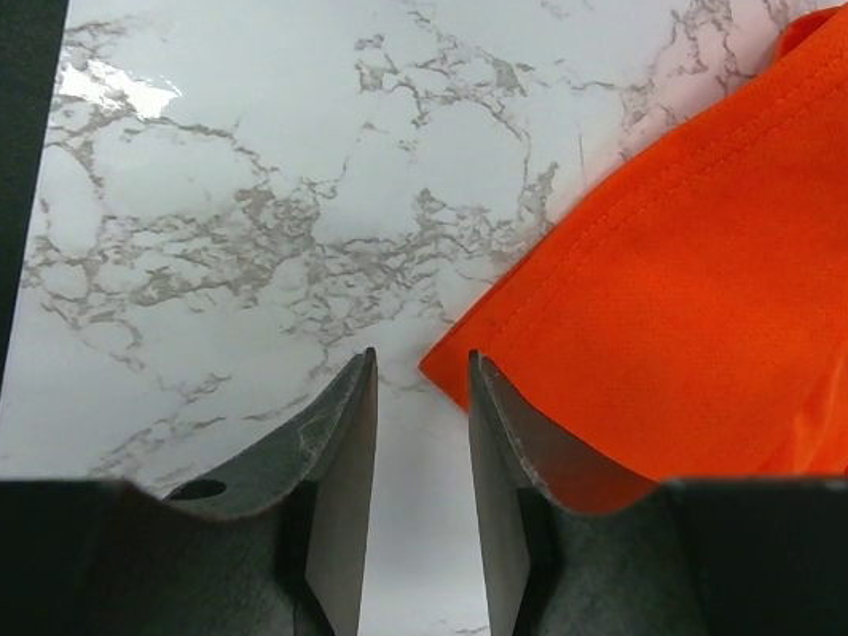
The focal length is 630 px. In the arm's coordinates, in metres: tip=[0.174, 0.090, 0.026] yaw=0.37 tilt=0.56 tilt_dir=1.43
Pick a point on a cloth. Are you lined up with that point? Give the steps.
Cloth: at (729, 313)
Going straight down, the gripper lands at: (398, 343)
Gap right in the image ≈ 0.097 m
Gap up in the image ≈ 0.000 m
Image right, in the arm's axes = (cos(yaw), sin(yaw)) = (cos(0.37), sin(0.37)) = (0.932, 0.362)
Image up, in the arm's axes = (-sin(yaw), cos(yaw)) = (-0.362, 0.932)
Move = gap right × image right + gap up × image up = 0.097 × (0.932, 0.362) + 0.000 × (-0.362, 0.932) = (0.090, 0.035) m
Target = tip + move = (0.174, 0.090) + (0.090, 0.035) = (0.264, 0.125) m
Length of the move = √(0.090² + 0.035²) = 0.097 m
Lined up (within 0.02 m)? 0.097 ≥ 0.02, so no
